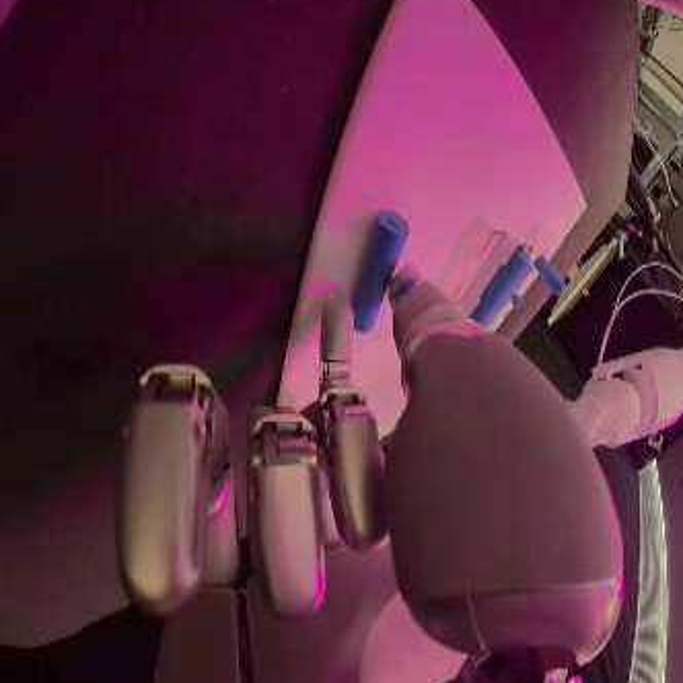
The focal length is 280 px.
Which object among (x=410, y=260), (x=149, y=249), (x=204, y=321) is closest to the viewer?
(x=149, y=249)

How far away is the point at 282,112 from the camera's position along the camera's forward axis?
0.235ft

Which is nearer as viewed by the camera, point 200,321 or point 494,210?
point 200,321

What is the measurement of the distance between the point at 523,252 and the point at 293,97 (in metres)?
0.178

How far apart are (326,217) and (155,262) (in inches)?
2.39

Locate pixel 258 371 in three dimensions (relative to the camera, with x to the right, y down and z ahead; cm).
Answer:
(-4.3, 1.2, 14.1)

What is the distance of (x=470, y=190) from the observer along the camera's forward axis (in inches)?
5.18

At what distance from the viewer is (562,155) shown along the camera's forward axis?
0.152 m

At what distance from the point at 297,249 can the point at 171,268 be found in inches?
1.86

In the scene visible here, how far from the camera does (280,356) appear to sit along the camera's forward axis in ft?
0.478

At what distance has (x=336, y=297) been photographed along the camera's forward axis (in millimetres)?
130

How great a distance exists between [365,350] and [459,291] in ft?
0.244

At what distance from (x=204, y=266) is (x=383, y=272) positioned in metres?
0.070

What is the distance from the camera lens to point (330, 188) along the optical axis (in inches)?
3.75

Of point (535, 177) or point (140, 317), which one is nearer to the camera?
point (140, 317)

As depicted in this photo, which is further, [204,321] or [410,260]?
[410,260]

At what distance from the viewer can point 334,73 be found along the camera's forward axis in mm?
70

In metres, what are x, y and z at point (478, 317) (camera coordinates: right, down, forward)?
(0.110, -0.017, 0.206)

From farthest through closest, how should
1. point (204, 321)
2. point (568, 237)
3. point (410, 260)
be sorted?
point (568, 237), point (410, 260), point (204, 321)

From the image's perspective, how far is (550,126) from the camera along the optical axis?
0.407 ft

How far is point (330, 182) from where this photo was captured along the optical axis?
0.094m

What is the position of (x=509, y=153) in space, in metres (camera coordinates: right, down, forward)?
(0.089, -0.088, 0.125)

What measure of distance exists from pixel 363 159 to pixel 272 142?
33 millimetres
